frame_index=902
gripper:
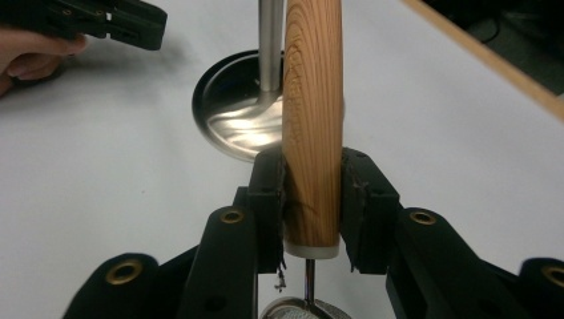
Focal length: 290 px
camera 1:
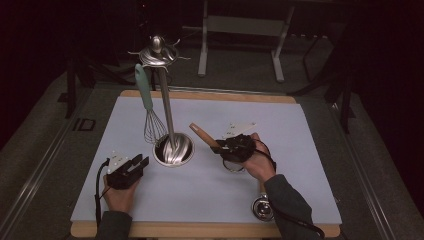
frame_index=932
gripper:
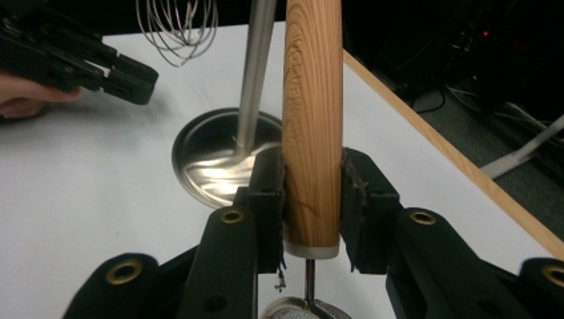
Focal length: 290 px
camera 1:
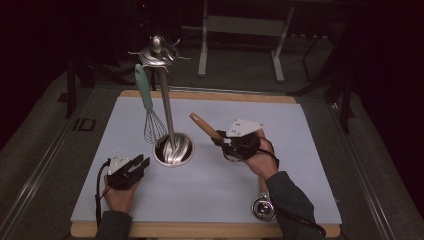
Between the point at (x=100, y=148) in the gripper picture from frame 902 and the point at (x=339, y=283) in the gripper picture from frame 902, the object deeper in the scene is the point at (x=100, y=148) in the gripper picture from frame 902.
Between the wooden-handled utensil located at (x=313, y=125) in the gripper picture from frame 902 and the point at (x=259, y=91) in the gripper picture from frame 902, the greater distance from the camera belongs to the point at (x=259, y=91) in the gripper picture from frame 902.
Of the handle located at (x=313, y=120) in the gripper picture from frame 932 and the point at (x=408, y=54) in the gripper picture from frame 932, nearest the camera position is the handle located at (x=313, y=120) in the gripper picture from frame 932.
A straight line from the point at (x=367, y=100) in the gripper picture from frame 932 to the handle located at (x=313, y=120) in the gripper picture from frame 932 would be 367 mm long.
